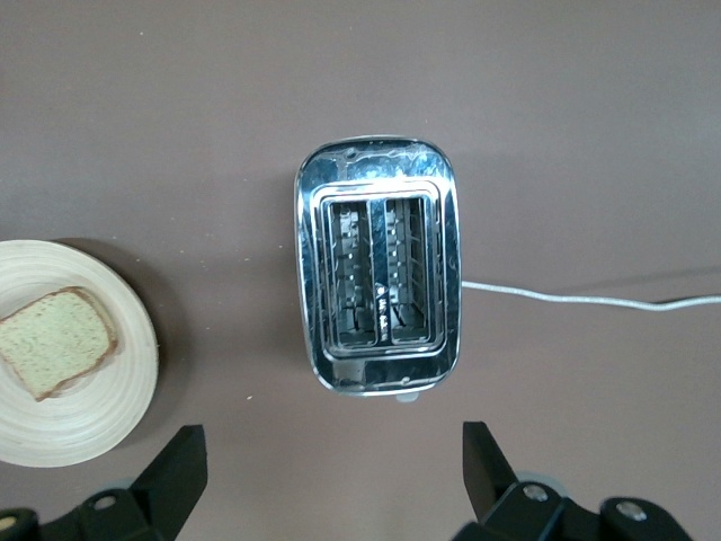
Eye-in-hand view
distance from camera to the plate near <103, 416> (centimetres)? 58.5 centimetres
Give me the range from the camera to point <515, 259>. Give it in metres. 0.595 metres
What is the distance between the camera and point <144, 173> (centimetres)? 55.8 centimetres
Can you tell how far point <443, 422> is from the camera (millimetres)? 627 millimetres
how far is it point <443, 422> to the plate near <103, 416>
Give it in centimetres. 47.0 centimetres
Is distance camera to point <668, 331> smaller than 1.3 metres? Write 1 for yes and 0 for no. 1
